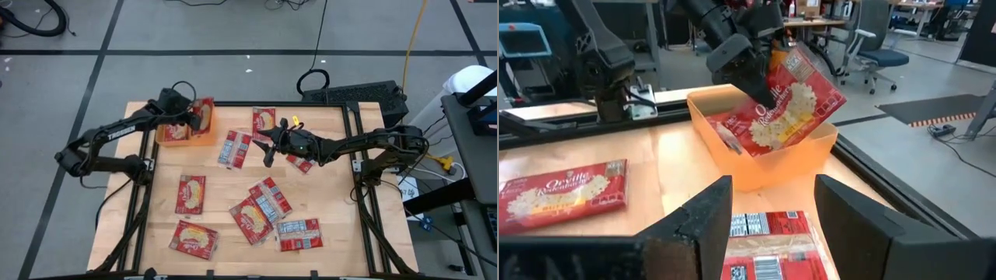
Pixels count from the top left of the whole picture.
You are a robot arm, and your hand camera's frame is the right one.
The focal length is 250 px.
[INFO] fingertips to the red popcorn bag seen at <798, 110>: 25.2cm.
